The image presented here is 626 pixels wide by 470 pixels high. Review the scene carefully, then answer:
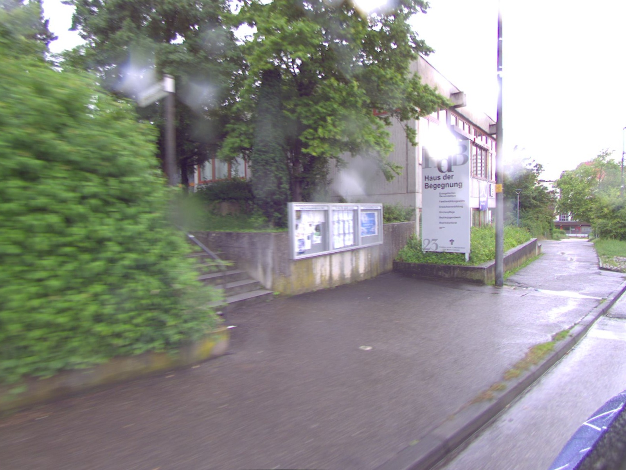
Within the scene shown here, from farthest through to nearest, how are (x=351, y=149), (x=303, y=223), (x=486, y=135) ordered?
(x=486, y=135)
(x=351, y=149)
(x=303, y=223)

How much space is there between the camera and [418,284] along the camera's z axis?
31.1ft

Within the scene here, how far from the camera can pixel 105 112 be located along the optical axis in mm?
3471

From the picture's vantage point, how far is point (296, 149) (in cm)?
1040

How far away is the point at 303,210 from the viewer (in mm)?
7898

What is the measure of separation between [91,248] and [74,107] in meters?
1.30

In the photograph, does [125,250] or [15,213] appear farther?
[125,250]

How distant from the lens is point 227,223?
8927 millimetres

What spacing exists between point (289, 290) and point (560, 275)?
31.4 feet

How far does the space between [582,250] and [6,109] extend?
25.8 m

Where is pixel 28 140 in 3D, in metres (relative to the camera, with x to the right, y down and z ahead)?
(-2.29, -0.73, 2.96)

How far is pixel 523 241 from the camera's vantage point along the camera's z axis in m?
17.0

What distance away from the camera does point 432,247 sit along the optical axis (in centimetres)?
1168

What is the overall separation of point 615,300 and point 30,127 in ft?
35.1

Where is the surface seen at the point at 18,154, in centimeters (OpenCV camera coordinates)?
(-232, -61, 289)

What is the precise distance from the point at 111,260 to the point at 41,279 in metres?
0.53

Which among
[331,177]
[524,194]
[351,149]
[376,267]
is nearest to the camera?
[376,267]

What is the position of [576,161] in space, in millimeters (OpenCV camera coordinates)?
(45307, -12277, 70412)

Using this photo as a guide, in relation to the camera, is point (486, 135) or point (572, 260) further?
point (486, 135)

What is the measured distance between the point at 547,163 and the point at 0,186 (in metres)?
41.6

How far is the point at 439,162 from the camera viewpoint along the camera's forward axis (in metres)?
11.4

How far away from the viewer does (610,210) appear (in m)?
29.1

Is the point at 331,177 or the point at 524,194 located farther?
the point at 524,194
